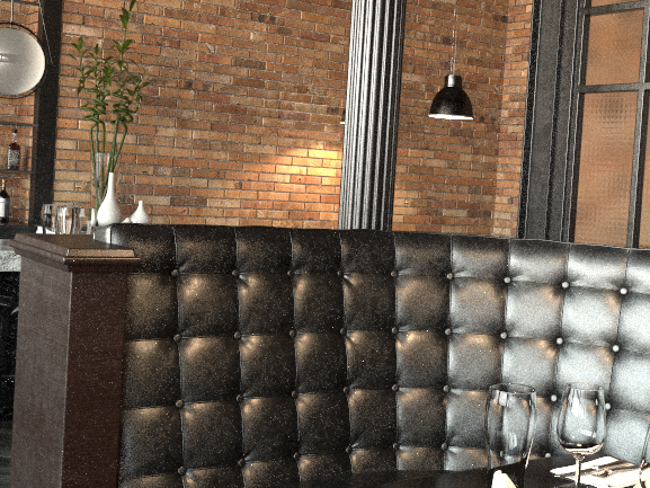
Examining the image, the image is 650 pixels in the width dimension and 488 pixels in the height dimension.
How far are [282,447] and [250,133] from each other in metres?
5.17

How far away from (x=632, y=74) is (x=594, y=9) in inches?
12.9

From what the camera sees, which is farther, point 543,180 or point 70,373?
point 543,180

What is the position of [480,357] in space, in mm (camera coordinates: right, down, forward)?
(480, 351, 3066)

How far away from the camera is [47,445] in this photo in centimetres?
259

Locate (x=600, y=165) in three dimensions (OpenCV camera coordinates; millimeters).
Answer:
(1052, -301, 3736)

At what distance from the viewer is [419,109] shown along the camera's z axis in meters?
8.63

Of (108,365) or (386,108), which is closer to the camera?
(108,365)

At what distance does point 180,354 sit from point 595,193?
1.82 meters

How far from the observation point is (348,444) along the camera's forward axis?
2.98 meters

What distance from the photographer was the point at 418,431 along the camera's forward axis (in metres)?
3.03

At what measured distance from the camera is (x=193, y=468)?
2.71 meters

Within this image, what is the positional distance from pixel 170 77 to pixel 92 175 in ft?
3.46

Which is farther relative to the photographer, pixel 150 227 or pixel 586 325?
pixel 586 325

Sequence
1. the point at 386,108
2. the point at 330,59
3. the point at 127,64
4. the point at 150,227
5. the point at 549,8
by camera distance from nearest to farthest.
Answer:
the point at 150,227, the point at 386,108, the point at 549,8, the point at 127,64, the point at 330,59

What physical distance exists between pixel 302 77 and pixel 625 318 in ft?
17.7

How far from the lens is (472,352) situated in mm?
3071

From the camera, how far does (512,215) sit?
900cm

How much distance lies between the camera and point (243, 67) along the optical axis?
772cm

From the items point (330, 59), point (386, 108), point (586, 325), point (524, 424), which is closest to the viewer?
point (524, 424)

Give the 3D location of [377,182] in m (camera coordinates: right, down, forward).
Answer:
(0.19, -0.22, 3.59)

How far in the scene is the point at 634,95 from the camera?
3.60m

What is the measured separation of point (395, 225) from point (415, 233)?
18.0 ft
